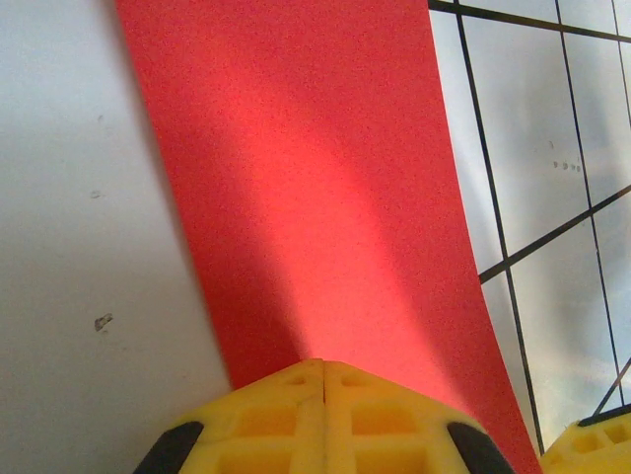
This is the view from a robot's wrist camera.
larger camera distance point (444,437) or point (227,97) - Point (227,97).
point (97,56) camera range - 7.2 centimeters.
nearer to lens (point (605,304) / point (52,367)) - Point (52,367).
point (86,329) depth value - 6.8 centimeters.
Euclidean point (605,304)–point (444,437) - 21.8 centimeters.
